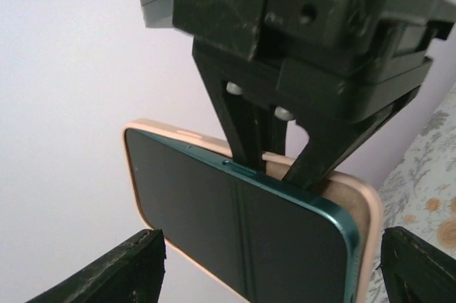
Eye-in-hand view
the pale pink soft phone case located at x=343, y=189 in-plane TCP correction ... Right 2.4 cm, up 1.2 cm.
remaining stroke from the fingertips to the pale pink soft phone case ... 1.4 cm.
